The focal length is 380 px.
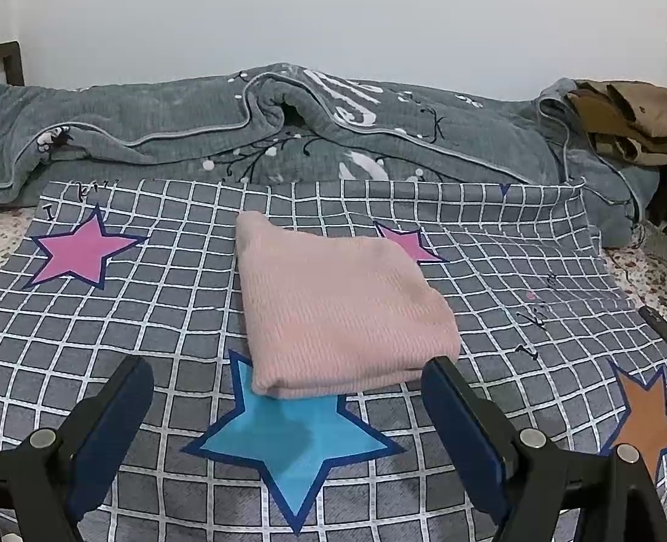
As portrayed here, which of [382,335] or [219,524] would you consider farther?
[382,335]

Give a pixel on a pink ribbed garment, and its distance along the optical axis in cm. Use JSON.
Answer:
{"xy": [343, 308], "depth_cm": 34.3}

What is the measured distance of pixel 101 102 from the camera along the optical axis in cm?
58.9

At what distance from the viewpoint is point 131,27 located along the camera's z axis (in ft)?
2.511

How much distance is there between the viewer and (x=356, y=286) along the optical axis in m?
0.388

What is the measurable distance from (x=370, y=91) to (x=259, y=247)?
0.506 m

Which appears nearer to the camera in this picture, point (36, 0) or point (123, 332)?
point (123, 332)

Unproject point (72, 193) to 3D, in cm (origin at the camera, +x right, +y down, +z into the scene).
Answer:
(-40.8, -12.2, 48.4)

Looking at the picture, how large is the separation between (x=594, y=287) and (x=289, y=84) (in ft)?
2.091

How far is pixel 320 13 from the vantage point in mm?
807

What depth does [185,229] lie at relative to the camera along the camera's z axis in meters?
0.519

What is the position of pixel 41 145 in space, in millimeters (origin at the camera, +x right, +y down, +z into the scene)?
(-479, -209, 464)

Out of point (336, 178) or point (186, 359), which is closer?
point (186, 359)

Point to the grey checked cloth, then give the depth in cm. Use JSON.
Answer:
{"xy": [109, 323], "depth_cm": 34.2}

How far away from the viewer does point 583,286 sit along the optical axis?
0.547 metres

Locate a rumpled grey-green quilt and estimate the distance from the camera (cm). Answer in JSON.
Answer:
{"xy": [171, 133], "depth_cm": 57.4}

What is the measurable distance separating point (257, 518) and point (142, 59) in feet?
3.535

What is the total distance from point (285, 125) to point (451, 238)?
0.356 metres

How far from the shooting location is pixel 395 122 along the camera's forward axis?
68.9 centimetres

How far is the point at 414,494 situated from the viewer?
26.7cm
